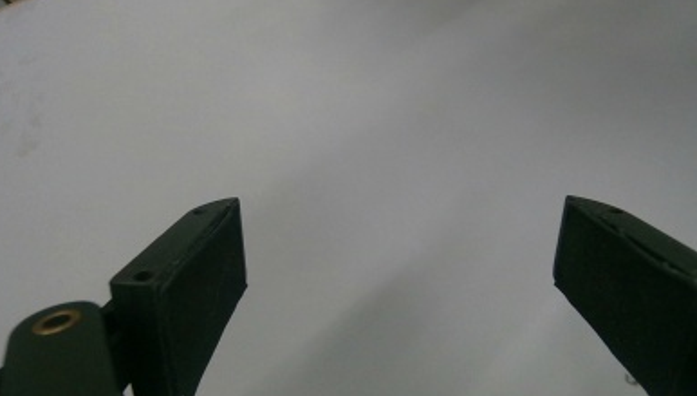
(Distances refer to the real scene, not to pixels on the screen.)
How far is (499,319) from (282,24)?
217 mm

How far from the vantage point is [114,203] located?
19.3 cm

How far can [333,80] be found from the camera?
0.218 meters

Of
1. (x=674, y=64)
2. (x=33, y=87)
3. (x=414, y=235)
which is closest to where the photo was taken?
(x=414, y=235)

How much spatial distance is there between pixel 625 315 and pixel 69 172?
0.804ft

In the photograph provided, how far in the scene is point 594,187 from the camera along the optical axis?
0.161m

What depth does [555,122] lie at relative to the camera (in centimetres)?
18.2

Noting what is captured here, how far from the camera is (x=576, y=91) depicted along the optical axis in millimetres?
190

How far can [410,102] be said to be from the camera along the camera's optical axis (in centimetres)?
20.1

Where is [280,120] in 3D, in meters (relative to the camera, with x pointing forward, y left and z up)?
(0.207, 0.036, 0.041)

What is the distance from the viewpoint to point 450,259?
0.153 m

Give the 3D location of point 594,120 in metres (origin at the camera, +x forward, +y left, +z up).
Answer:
(0.179, -0.115, 0.036)

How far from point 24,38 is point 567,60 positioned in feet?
1.203

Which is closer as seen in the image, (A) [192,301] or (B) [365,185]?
(A) [192,301]

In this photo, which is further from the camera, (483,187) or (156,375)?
(483,187)

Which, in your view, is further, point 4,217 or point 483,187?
point 4,217

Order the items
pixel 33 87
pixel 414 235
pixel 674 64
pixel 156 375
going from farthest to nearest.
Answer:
1. pixel 33 87
2. pixel 674 64
3. pixel 414 235
4. pixel 156 375

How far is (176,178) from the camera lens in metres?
0.196

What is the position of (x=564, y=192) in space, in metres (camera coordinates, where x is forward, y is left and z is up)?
(0.162, -0.091, 0.002)

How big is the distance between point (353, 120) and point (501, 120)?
0.073 meters

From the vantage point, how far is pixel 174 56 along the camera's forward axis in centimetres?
25.2

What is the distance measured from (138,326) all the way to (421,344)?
0.329 feet

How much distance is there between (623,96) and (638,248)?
0.151 m
